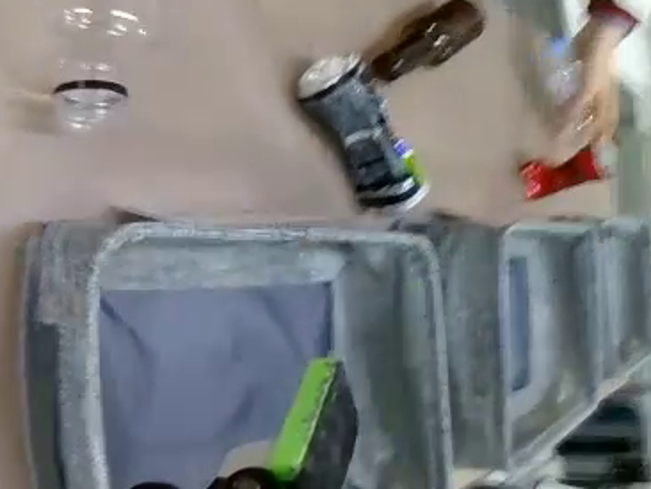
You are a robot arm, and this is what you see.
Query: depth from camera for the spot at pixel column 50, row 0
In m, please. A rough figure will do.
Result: 0.34
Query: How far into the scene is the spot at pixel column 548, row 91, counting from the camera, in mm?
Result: 896
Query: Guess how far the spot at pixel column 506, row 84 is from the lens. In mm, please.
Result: 785
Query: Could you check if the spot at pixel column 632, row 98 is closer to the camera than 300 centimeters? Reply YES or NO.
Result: YES
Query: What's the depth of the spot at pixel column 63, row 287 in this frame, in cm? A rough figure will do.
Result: 29
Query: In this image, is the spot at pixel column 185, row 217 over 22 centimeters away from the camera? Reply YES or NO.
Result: YES
